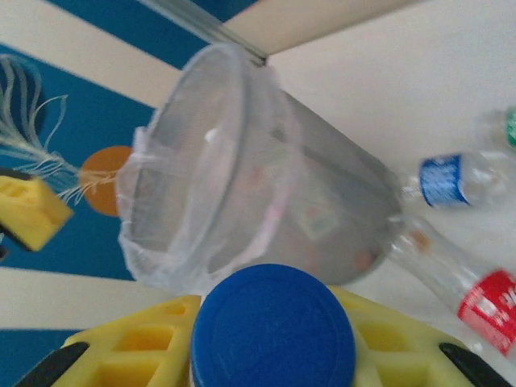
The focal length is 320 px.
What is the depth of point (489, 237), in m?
0.33
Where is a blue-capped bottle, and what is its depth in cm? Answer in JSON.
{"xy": [464, 179], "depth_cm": 31.5}
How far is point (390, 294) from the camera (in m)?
0.40
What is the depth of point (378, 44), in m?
0.53
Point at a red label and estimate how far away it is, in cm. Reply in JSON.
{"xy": [488, 308], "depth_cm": 26.9}
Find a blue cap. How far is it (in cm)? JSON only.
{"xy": [271, 328], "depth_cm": 5.8}
